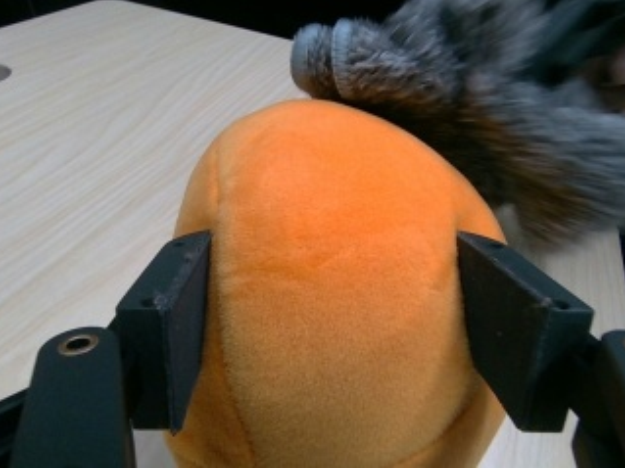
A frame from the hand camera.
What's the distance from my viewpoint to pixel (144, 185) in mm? 273 mm
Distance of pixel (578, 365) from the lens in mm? 72 mm
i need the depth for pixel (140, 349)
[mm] 68 mm
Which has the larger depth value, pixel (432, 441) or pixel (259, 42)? pixel (259, 42)
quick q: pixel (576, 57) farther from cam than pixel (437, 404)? yes
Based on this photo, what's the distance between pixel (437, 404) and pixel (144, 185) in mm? 239 mm
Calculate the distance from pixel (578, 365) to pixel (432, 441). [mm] 33 mm
